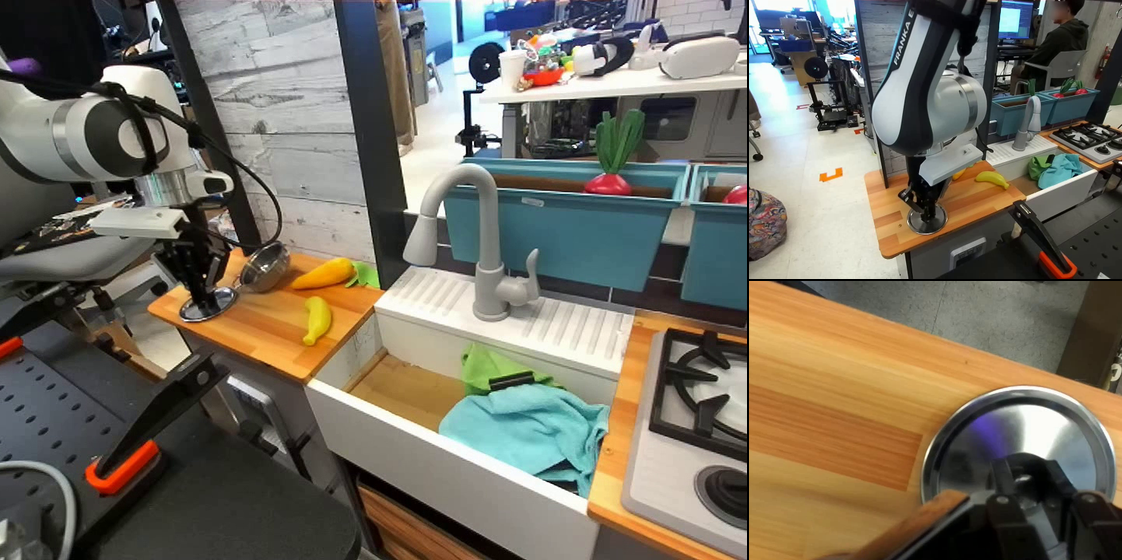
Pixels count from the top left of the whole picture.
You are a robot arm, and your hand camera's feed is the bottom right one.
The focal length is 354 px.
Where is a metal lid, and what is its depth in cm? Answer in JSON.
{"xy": [1020, 427], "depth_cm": 17.3}
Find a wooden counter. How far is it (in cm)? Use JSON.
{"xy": [770, 392], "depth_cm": 16.5}
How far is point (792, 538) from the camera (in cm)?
18.0
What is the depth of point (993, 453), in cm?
17.5
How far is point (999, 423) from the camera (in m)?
0.172
